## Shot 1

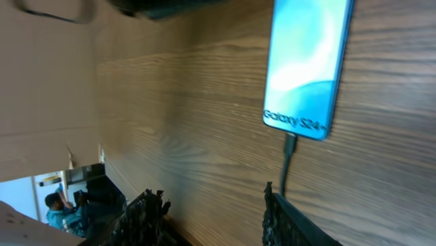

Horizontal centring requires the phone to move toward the left.
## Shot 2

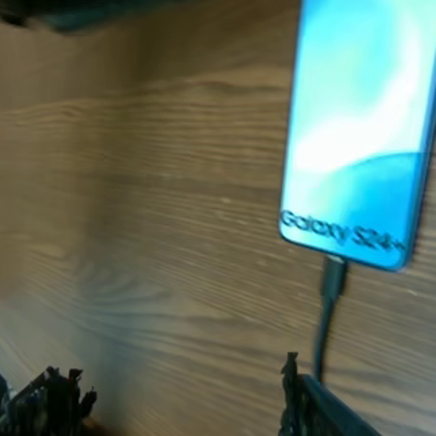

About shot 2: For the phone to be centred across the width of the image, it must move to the left.
